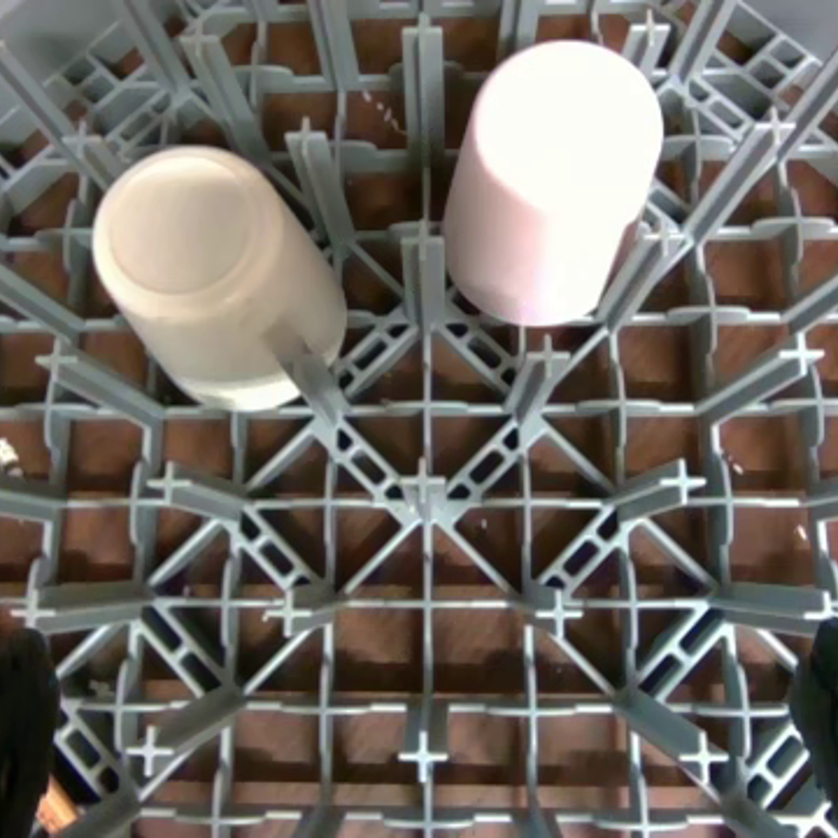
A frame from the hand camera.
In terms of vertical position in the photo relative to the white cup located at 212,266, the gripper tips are further down.
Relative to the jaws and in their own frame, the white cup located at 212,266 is 2 in left, 1 in up and 6 in forward.
